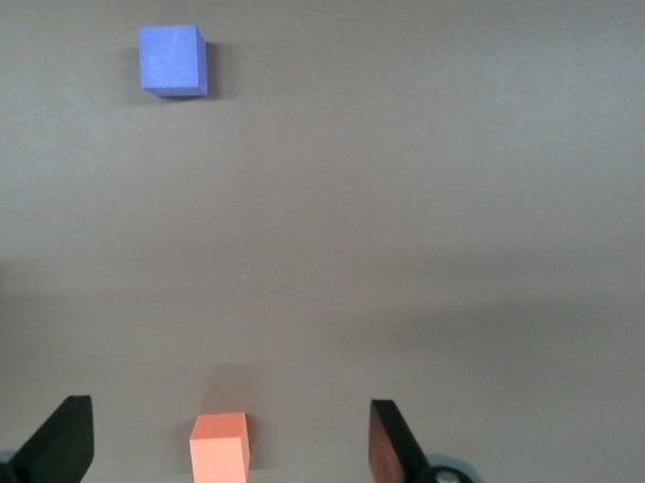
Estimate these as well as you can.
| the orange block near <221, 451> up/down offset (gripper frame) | down by 23 cm |
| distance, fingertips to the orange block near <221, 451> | 42 cm |
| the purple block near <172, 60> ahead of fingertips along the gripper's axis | 34 cm |
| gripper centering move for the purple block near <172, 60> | left by 8 cm, then up by 20 cm |
